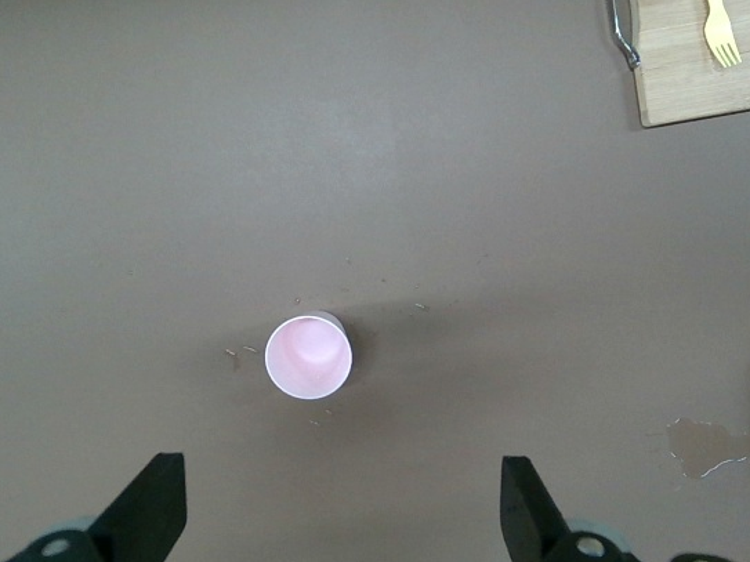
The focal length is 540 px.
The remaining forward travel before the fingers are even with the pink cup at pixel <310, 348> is 38.2cm.
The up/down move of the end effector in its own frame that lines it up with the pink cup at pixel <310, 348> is 5.7cm down.
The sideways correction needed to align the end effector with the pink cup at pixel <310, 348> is 6.2cm to the left.
